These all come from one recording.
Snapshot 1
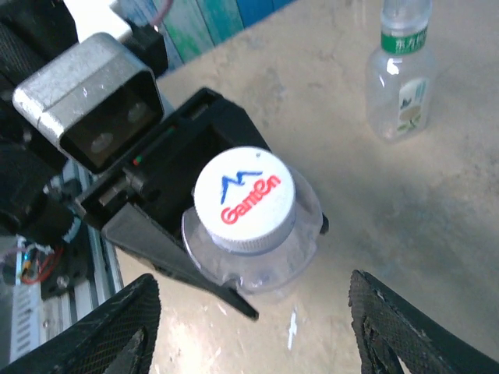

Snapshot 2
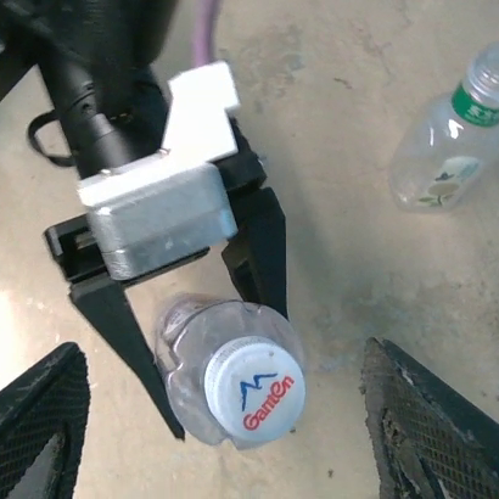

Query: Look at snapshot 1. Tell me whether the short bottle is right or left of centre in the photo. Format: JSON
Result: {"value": "right"}
